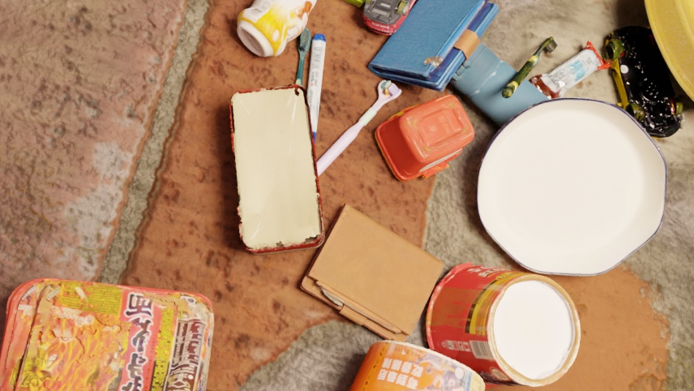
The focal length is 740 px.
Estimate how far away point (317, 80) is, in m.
0.835
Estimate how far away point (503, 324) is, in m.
0.726
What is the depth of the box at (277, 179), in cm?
77.0
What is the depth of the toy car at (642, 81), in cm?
93.9
